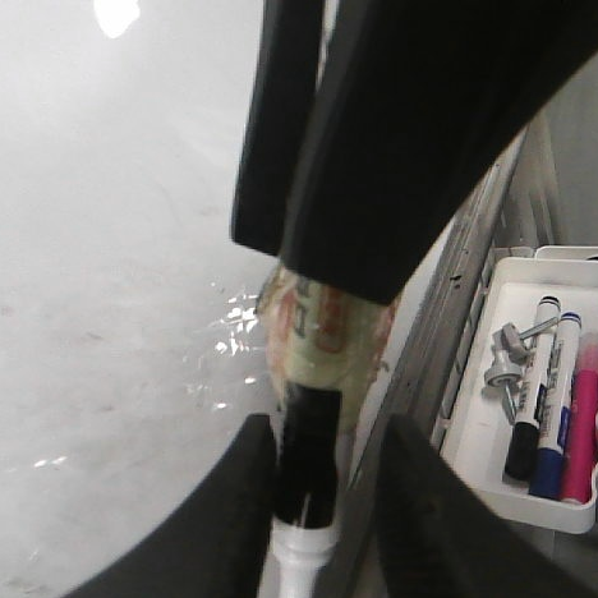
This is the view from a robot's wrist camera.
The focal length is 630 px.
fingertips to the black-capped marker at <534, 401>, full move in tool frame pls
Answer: Right 13.3cm; down 13.6cm; forward 24.3cm.
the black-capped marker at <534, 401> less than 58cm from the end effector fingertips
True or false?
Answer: True.
